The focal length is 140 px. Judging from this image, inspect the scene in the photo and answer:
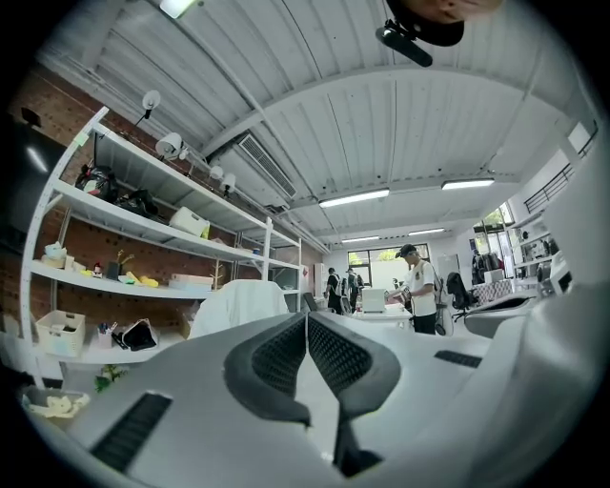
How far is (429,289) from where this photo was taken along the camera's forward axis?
1.206 meters

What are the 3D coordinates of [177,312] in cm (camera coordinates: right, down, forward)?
(-112.5, 61.1, 94.9)

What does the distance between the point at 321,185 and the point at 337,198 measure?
18.91 inches

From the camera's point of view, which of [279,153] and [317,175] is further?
[317,175]

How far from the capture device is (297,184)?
2535mm

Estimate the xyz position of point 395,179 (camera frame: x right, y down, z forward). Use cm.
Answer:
(162.8, -115.4, 224.1)

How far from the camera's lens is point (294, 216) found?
3.794 meters

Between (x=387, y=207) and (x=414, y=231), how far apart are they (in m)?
1.927

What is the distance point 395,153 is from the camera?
171.4cm

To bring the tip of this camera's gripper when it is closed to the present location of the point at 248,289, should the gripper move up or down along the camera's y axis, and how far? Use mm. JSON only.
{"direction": "down", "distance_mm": 140}

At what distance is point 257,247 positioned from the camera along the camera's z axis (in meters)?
2.497

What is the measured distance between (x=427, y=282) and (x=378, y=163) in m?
1.820

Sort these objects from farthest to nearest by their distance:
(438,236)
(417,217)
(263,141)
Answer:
(438,236) > (417,217) > (263,141)

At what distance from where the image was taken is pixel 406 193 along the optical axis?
2599 millimetres

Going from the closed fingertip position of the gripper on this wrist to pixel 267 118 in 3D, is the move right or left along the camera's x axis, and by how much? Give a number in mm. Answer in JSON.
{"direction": "left", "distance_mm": 382}

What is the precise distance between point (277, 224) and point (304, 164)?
160.6 centimetres

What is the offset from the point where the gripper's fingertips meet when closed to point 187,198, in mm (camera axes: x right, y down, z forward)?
(-1120, -473, 993)

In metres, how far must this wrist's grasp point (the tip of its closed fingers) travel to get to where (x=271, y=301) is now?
0.609

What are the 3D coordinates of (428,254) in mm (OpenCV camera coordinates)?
(4605, 443, 4413)

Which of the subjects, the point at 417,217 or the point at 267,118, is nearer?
the point at 267,118

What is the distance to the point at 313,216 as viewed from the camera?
3810 mm

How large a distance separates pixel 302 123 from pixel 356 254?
5104 mm

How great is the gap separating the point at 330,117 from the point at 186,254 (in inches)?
88.71

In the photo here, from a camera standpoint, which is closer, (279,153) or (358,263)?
(279,153)

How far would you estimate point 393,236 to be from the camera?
4.909 metres

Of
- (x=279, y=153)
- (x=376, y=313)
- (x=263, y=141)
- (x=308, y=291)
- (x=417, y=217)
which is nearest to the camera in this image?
(x=376, y=313)

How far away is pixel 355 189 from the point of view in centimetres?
255.6
